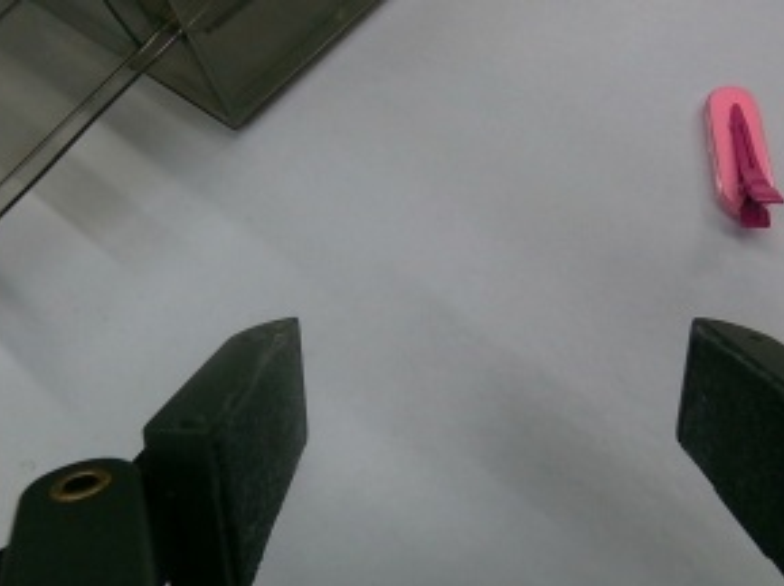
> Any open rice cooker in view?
no
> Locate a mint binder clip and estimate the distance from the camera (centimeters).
I don't see the mint binder clip anywhere in the frame.
